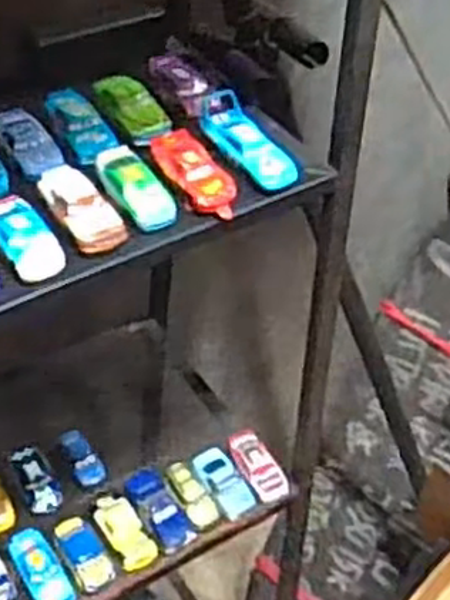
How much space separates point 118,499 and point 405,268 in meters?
0.663

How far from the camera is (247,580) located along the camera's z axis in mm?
1594

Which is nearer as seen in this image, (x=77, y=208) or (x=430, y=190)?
(x=77, y=208)

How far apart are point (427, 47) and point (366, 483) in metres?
0.680

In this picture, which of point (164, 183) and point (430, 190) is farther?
point (430, 190)

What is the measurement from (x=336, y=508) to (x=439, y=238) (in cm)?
45.6

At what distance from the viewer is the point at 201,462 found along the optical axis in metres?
0.950

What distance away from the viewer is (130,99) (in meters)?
0.730

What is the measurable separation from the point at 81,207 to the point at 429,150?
0.767 m

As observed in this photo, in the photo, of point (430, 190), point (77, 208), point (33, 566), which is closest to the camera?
point (77, 208)

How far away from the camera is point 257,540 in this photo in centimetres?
160.6

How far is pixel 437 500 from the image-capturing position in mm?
1144

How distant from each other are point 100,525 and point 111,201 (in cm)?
38.6

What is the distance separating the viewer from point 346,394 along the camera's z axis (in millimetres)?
1473

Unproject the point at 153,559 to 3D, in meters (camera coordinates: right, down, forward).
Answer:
(-0.070, 0.247, 0.897)

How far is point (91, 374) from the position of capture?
1086 mm

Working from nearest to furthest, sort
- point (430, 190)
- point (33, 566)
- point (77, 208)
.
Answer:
point (77, 208), point (33, 566), point (430, 190)

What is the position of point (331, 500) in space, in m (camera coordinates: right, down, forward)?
(0.165, 0.317, 1.518)

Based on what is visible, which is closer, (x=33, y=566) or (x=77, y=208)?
(x=77, y=208)

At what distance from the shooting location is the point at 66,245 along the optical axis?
62.0 cm

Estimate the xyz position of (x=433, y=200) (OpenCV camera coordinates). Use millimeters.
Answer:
(296, -144, 1362)

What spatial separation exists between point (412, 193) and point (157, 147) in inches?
28.32

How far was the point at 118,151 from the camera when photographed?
0.690 meters
